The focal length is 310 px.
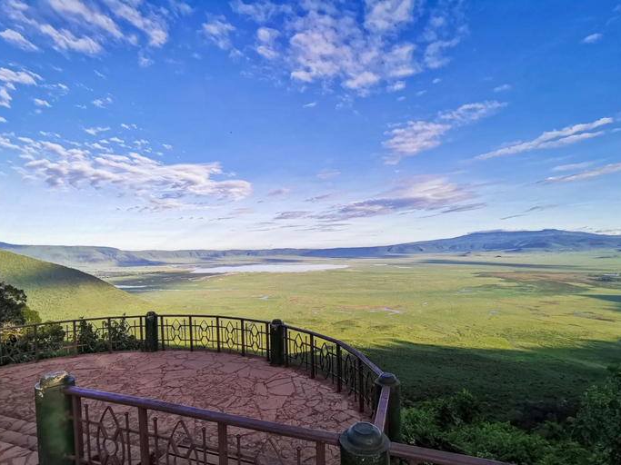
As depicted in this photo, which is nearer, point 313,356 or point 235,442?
point 235,442

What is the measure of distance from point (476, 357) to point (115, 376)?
45797mm

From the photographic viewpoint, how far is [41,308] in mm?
41651

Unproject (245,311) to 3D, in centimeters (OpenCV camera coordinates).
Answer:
(-1362, 1654, 6354)

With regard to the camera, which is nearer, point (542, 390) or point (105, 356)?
point (105, 356)

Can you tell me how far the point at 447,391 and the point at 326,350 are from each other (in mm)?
28364

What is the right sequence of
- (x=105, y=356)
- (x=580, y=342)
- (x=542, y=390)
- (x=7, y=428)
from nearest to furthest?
1. (x=7, y=428)
2. (x=105, y=356)
3. (x=542, y=390)
4. (x=580, y=342)

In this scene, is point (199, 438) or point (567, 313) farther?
point (567, 313)

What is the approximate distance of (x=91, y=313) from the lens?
155ft

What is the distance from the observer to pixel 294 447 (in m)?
4.71

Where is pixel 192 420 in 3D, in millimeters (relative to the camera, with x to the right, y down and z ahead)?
(-2144, 3418, 5522)

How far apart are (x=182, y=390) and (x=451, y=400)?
19.1 meters

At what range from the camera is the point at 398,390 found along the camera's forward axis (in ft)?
12.5

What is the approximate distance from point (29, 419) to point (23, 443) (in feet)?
3.57

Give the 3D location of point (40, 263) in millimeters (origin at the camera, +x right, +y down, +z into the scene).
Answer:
(-40872, 4854, 45268)

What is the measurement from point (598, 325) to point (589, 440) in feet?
219

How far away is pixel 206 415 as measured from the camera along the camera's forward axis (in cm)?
224

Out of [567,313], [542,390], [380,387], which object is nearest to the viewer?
[380,387]

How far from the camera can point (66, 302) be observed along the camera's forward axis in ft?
152

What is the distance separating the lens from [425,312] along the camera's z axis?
69.9m

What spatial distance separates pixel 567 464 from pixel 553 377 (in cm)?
3372

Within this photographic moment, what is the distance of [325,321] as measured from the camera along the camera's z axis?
59612mm

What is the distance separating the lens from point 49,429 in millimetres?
2863
